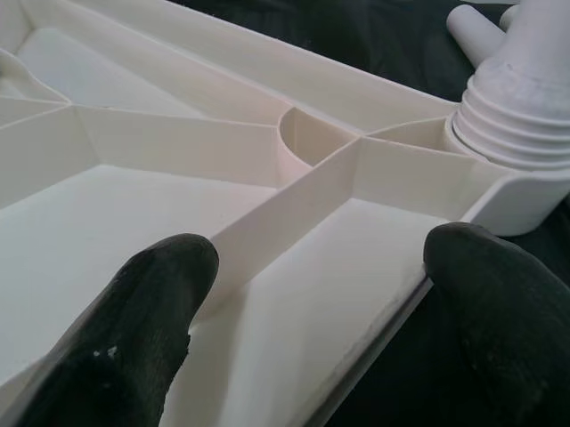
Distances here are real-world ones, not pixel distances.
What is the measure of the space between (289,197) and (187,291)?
0.063 meters

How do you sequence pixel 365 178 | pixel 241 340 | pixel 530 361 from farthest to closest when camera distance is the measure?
pixel 365 178
pixel 241 340
pixel 530 361

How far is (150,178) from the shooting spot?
0.602 feet

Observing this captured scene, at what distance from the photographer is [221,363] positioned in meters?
0.108

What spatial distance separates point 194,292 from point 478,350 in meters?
0.061

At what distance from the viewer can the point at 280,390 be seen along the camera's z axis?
100 millimetres

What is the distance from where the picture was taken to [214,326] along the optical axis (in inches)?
4.58

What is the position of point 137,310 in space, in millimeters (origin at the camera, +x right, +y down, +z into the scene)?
(-26, 18, 64)

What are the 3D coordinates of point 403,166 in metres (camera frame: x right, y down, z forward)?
(0.050, -0.018, 0.152)

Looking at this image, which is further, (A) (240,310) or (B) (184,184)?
(B) (184,184)

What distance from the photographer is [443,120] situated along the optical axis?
0.546 ft

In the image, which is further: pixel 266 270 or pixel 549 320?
pixel 266 270

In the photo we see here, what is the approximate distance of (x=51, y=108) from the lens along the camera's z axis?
0.588ft

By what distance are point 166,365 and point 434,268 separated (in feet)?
0.221

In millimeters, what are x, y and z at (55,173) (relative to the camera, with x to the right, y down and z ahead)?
(-115, -18, 180)

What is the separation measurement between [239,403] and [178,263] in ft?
0.154

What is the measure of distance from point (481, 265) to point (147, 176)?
15.8cm

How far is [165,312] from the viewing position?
69 millimetres

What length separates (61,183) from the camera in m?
0.182

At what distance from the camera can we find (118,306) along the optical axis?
0.063 metres

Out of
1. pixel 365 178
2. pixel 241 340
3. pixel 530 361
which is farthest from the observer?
pixel 365 178

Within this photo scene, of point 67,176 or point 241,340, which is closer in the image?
point 241,340

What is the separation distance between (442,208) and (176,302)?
11.8cm
